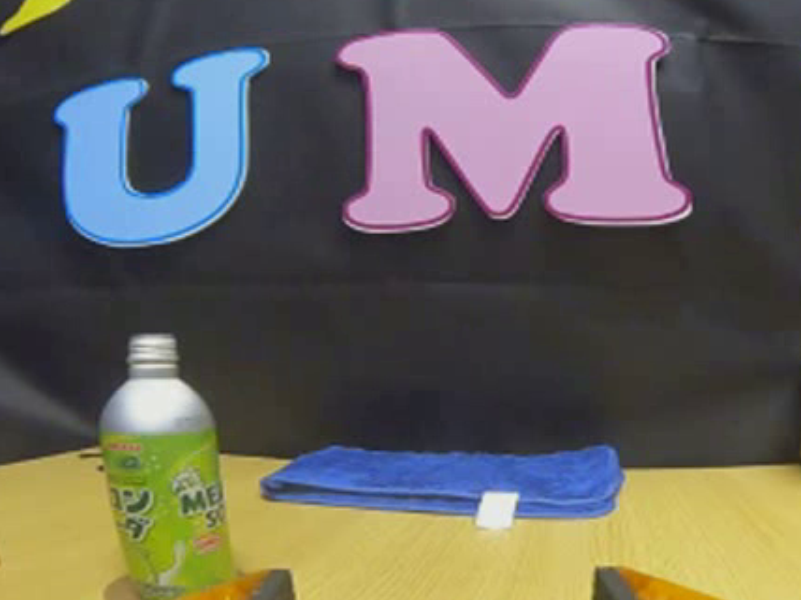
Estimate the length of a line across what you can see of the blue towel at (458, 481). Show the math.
Physical size ≈ 37.5 cm
Edges: (262, 483), (622, 481)
Size in the image = √((622 - 262)² + (483 - 481)²) = 360 px
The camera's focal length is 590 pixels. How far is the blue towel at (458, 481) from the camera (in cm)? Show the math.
Depth = focal length · physical size / size in the image = 590 · 37.5 / 360 = 61.5 cm
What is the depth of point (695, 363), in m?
0.640
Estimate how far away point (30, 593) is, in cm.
28.5
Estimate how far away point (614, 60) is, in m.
0.561
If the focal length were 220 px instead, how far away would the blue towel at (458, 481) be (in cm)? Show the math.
Depth = focal length · physical size / size in the image = 220 · 37.5 / 360 = 22.9 cm
